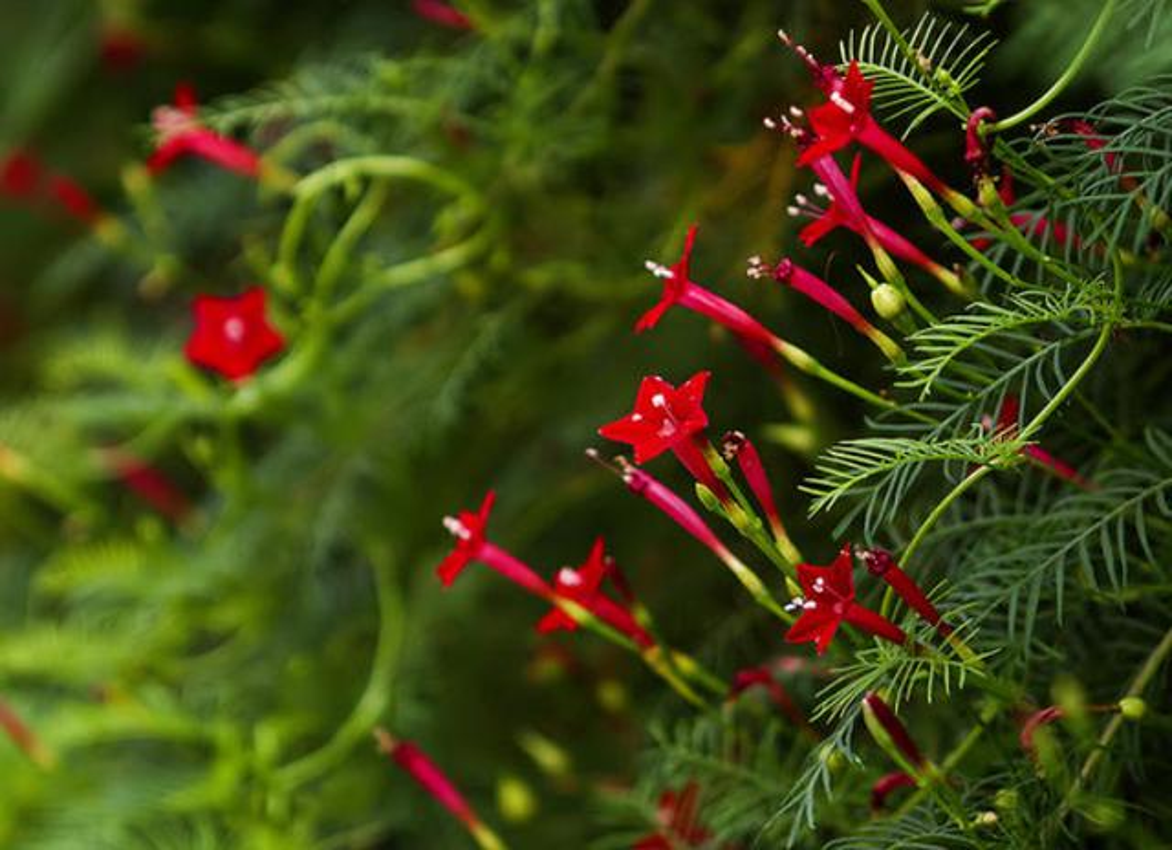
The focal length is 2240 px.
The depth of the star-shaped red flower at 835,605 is 0.368 m.
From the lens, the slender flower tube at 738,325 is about 0.395 m away.
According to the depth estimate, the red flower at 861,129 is 0.370 m from the camera.
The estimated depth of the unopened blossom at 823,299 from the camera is 0.386 m.
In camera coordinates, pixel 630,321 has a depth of 0.574 m.
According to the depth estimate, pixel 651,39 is 0.533 m from the camera.
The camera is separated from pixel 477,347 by 0.563 m.
